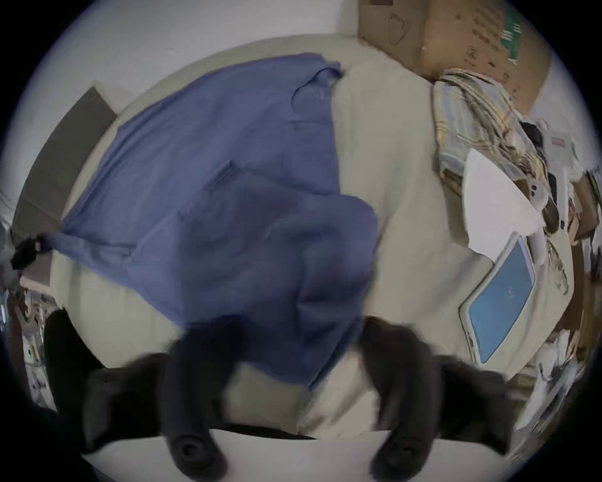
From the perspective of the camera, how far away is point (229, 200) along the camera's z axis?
150 millimetres

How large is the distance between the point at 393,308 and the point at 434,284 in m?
0.04

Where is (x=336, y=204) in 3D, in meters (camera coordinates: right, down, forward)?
(0.027, -0.028, 0.132)

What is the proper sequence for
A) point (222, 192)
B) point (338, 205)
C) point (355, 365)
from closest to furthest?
point (355, 365)
point (338, 205)
point (222, 192)

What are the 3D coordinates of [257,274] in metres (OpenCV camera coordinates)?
(-0.033, 0.025, 0.131)

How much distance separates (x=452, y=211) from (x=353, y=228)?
0.10m

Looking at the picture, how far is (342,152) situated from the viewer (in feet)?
0.50

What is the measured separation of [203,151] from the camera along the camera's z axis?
0.17m

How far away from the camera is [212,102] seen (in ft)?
0.60

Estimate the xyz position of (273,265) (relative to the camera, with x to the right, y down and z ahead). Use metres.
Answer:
(-0.021, 0.018, 0.131)

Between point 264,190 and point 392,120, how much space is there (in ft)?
0.58

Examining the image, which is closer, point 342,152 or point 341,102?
point 342,152

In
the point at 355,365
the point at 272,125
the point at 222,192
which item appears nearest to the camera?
the point at 355,365

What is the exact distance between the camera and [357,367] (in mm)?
99

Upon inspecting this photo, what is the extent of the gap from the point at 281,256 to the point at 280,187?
0.06 meters

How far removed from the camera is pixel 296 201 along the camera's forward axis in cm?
13.6

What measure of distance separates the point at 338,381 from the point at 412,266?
0.321ft

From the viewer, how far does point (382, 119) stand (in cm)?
16.5

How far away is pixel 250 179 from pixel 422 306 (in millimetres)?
176

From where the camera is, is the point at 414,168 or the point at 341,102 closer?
the point at 414,168

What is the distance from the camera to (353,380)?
97 mm

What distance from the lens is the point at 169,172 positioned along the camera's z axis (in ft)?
0.53
